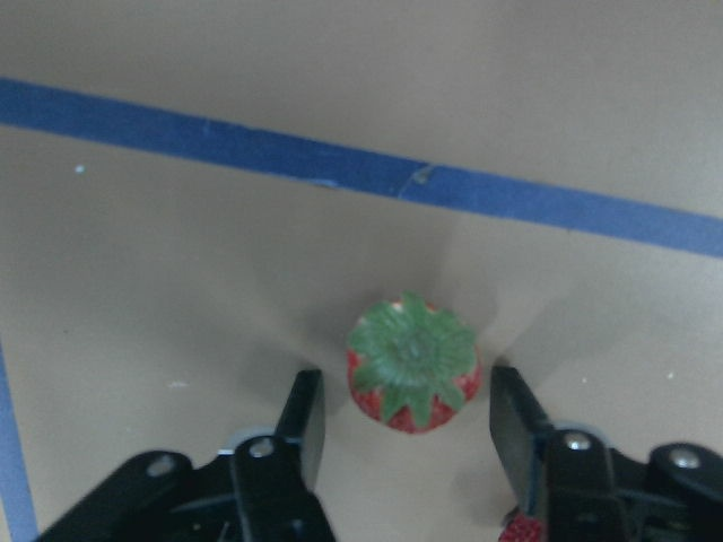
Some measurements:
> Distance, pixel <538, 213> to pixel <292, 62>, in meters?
It's about 0.064 meters.
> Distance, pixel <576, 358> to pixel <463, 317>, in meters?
It's about 0.037 meters.
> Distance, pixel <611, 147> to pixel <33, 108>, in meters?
It's about 0.120 meters.
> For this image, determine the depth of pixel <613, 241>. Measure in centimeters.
Approximately 12.7 centimeters.
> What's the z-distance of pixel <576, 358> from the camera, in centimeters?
Depth: 14.8 centimeters.
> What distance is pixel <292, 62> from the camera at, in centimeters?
It's 10.3 centimeters away.
